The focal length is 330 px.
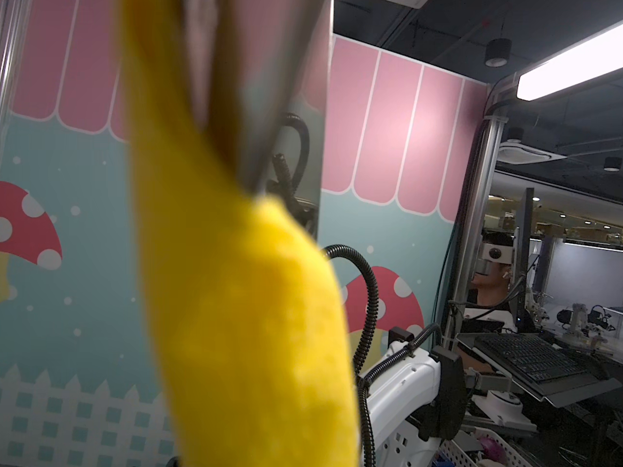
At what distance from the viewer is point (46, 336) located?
644 mm

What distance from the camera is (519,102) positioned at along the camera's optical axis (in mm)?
680

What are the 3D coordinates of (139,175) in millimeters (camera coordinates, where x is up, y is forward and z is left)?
(11, 64, 35)

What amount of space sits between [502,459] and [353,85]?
996 millimetres

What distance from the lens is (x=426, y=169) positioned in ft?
2.475

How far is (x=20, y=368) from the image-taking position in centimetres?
64.1

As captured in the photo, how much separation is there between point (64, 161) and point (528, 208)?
88.3 cm

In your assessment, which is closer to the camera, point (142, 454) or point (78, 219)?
point (78, 219)

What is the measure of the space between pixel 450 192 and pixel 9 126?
94.7cm

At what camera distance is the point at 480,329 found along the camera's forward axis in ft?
2.641

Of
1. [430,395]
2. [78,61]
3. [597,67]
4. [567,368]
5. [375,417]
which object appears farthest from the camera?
[567,368]

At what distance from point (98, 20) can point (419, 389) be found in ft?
2.704

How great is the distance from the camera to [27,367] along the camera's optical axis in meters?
0.643

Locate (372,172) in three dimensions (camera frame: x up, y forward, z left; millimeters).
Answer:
(129, 730, -132)

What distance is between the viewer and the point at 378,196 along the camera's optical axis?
2.423 ft

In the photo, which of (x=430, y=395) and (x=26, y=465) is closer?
(x=430, y=395)

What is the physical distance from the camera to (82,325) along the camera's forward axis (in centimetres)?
65.4

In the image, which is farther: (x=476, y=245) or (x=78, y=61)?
(x=476, y=245)

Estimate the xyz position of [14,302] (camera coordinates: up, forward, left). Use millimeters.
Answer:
(-132, 627, 608)

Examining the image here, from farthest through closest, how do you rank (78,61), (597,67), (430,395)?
(78,61), (597,67), (430,395)

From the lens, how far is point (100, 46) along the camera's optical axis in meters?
0.611

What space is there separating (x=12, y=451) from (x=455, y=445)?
1024mm

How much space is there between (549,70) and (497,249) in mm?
338
